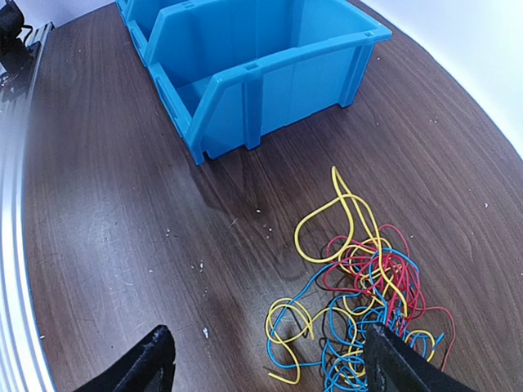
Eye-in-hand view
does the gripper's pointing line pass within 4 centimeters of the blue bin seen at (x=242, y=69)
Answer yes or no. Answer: no
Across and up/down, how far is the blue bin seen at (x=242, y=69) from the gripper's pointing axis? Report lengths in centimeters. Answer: left by 2.0 / up by 9.6
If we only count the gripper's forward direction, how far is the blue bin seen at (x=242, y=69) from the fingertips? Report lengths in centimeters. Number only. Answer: 16.0
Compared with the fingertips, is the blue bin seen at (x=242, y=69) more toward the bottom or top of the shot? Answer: top
